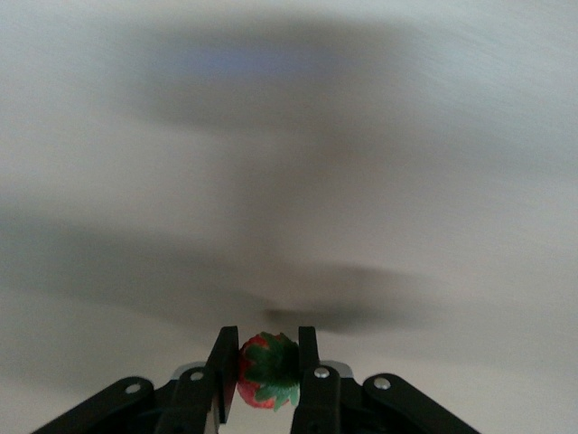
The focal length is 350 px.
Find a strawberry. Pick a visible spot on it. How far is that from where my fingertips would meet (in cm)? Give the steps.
Where the fingertips would meet: pixel (268, 345), depth ≈ 16.4 cm
Strawberry: pixel (267, 383), depth ≈ 14.0 cm
Forward = object depth - fingertip depth = 14.0 - 16.4 = -2.4 cm
Right of the fingertips ≈ 0.1 cm
Down from the fingertips ≈ 0.7 cm
Distance = √(forward² + right² + down²) = √((-2.4)² + 0.1² + 0.7²) = 2.5 cm
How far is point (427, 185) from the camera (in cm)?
13.6
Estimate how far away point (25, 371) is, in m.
0.218
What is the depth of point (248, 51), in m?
0.126
